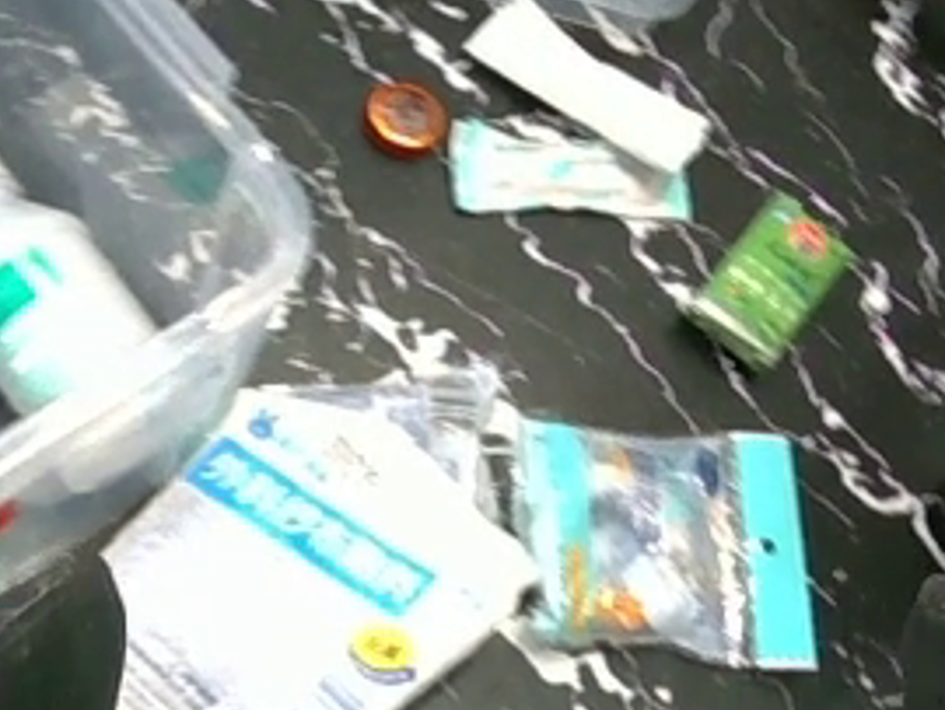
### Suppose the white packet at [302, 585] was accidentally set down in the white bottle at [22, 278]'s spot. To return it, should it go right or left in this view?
right

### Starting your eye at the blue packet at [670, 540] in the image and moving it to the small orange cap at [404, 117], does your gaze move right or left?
left

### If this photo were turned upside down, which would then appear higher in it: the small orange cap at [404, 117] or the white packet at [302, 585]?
the white packet

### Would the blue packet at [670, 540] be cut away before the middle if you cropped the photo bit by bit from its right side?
yes

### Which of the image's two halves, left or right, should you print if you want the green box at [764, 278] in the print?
right

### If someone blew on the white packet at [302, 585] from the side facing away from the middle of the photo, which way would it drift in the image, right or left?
right

